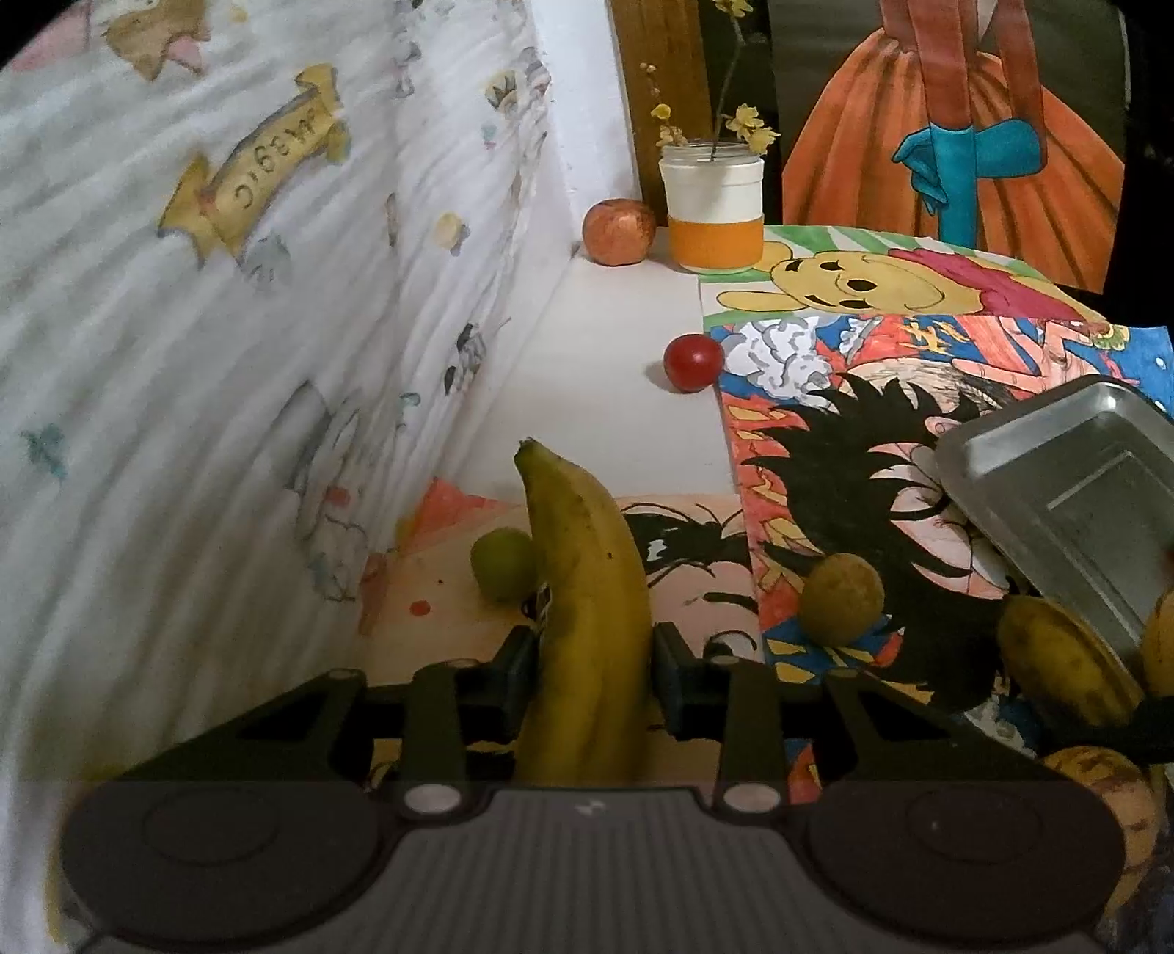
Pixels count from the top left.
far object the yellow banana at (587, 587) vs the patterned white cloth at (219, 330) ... The yellow banana
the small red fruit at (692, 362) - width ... 0.03 m
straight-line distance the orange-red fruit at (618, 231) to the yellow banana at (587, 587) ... 0.37 m
